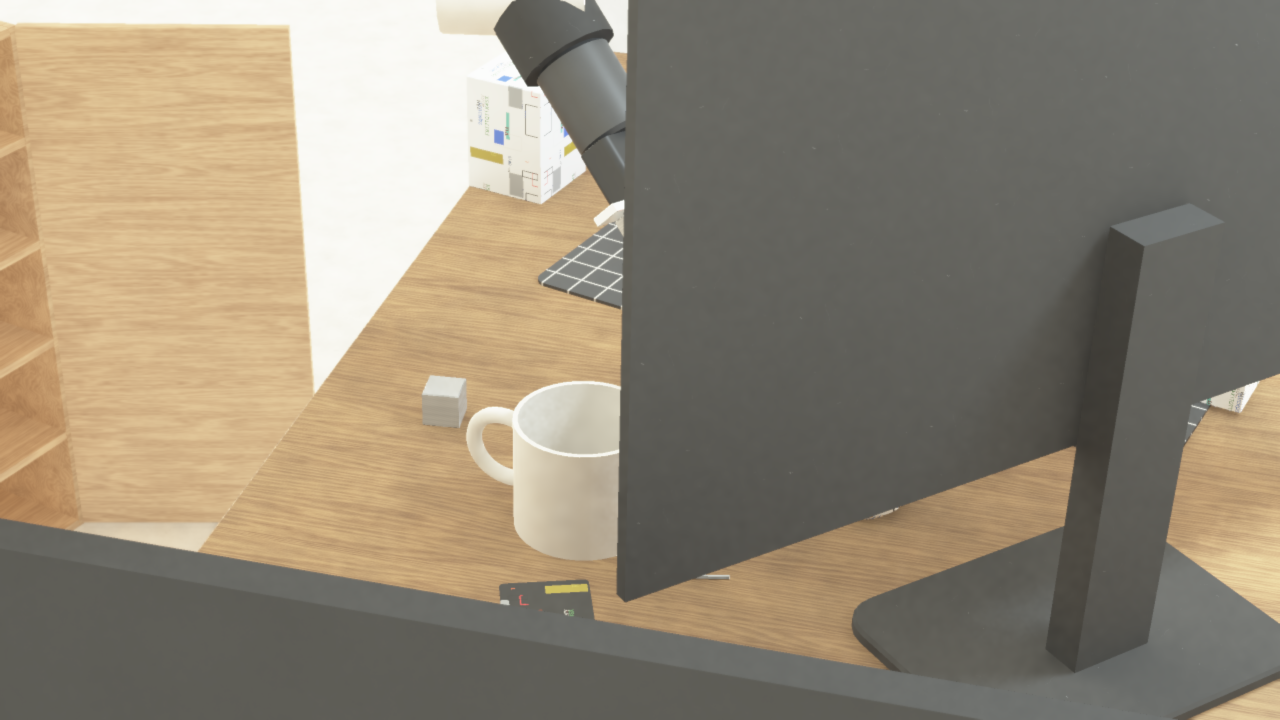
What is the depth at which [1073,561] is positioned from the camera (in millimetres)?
1140

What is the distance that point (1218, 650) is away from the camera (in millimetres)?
1185

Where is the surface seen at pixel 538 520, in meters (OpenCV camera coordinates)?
(-0.062, 0.098, 1.259)

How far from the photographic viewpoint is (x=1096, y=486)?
1.107 metres

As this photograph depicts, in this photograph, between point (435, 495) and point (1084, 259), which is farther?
point (435, 495)

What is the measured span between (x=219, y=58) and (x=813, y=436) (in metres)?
1.529

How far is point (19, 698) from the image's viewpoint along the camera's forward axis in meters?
0.914

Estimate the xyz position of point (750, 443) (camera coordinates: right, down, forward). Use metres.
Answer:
(0.052, 0.040, 0.982)

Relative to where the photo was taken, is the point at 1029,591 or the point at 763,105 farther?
the point at 1029,591

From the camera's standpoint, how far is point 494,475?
1306 millimetres

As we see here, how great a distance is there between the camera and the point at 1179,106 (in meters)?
1.035

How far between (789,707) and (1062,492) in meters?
0.573

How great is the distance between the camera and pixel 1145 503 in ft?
3.696

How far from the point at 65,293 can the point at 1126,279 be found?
1750mm

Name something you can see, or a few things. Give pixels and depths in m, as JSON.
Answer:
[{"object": "mug", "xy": [556, 483], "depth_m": 1.238}]

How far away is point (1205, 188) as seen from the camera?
1.074 metres

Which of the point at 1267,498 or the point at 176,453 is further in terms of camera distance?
the point at 176,453

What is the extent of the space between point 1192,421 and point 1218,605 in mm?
219
